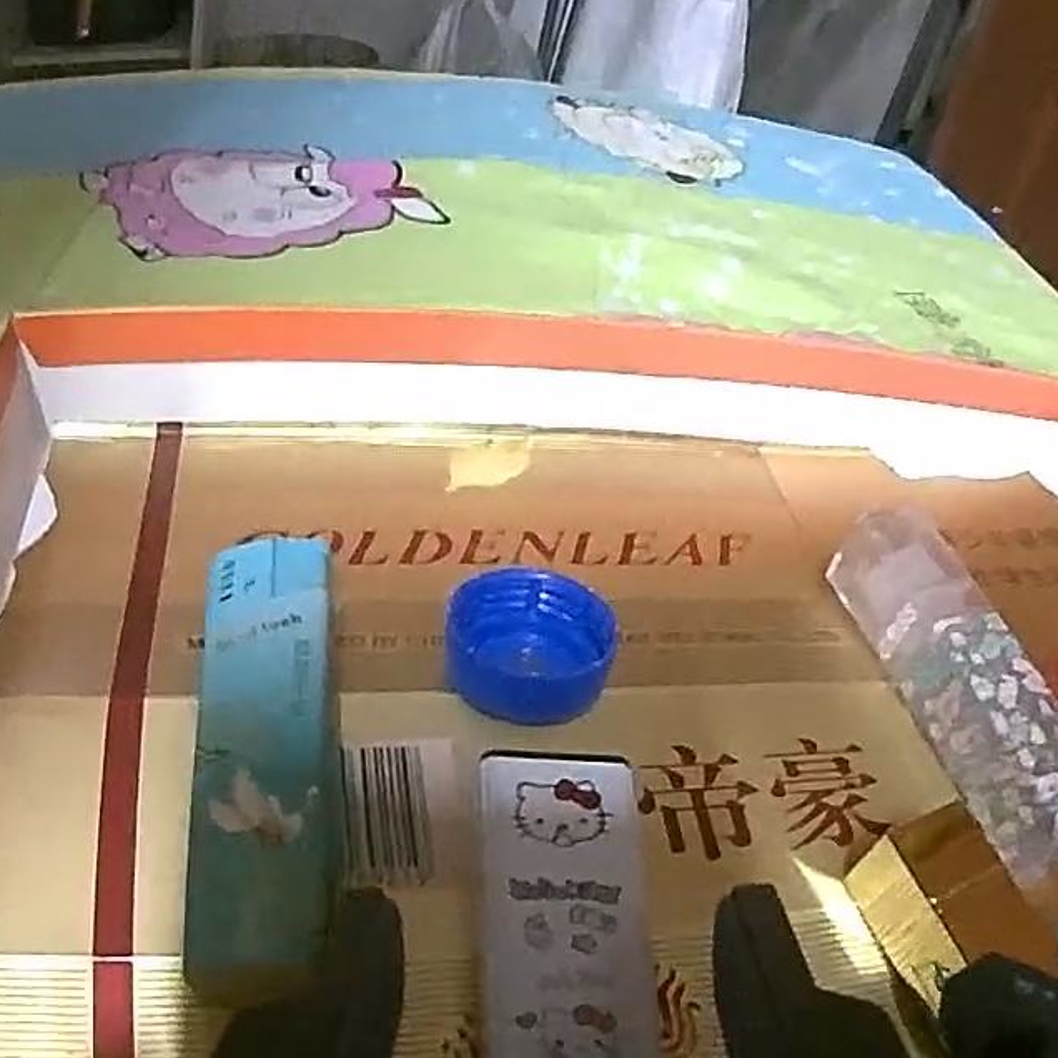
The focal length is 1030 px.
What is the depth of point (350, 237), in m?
0.309
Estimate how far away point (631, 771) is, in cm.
16.2
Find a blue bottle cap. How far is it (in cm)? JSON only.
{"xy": [529, 641], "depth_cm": 17.8}
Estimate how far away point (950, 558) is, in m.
0.203
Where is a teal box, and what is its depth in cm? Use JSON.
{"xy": [263, 771], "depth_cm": 14.7}
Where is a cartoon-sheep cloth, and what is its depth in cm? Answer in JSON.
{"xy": [247, 205], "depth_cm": 31.7}
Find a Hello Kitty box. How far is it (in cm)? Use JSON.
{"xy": [574, 987], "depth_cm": 13.7}
